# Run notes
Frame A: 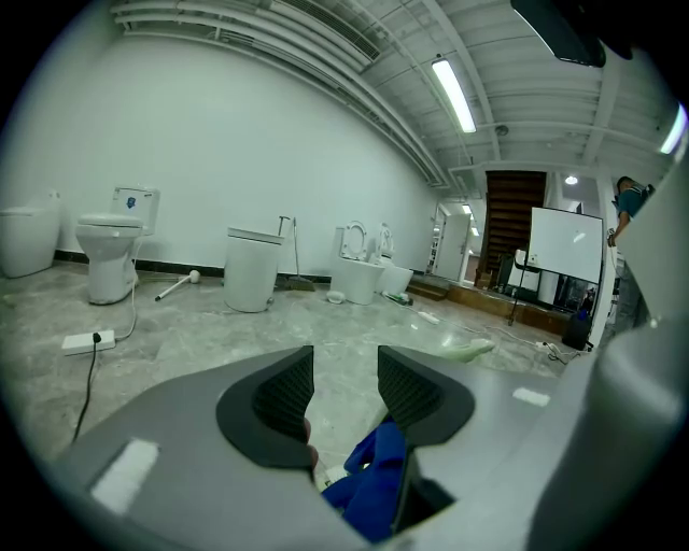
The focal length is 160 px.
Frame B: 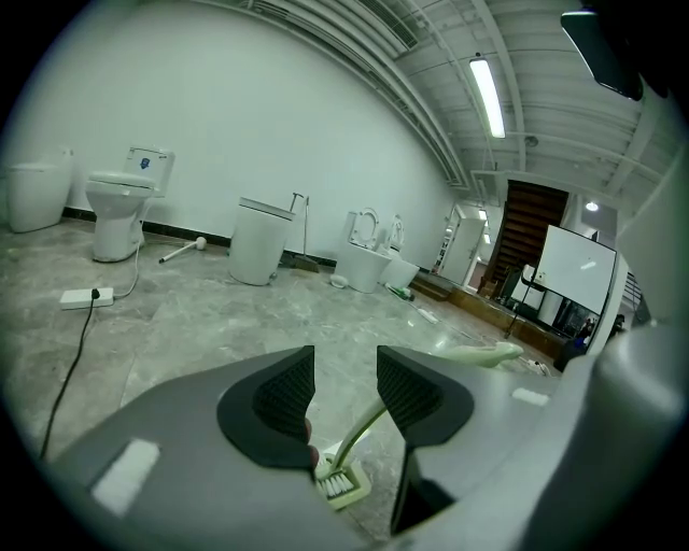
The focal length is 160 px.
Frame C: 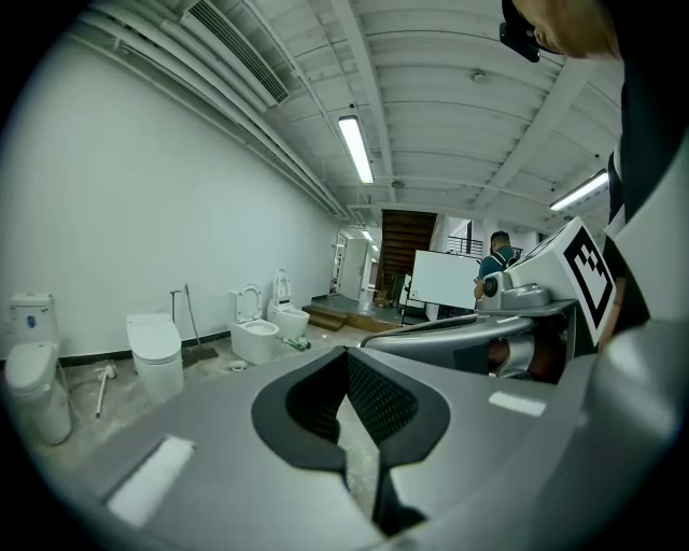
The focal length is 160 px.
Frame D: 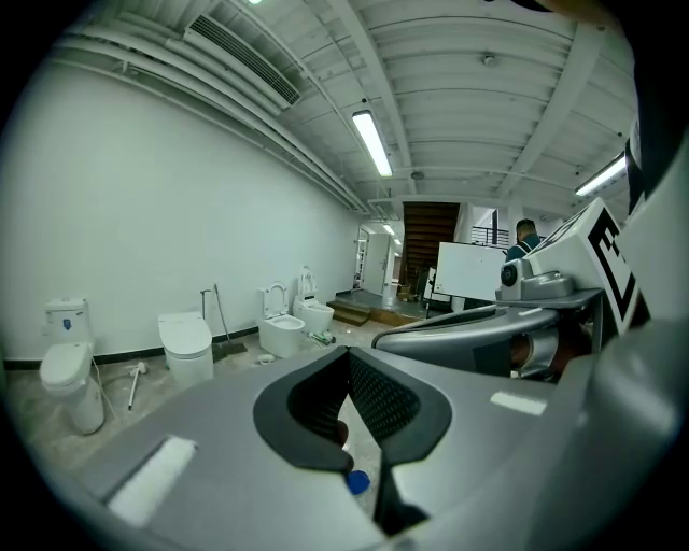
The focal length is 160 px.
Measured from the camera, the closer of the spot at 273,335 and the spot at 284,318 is the spot at 273,335.
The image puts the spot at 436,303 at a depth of 3.54 m.
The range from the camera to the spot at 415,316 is 3.01 m.
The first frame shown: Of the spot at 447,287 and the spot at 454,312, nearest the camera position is the spot at 454,312.
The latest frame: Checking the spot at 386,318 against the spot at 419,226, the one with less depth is the spot at 386,318.
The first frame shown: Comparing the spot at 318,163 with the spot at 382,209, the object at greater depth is the spot at 382,209.
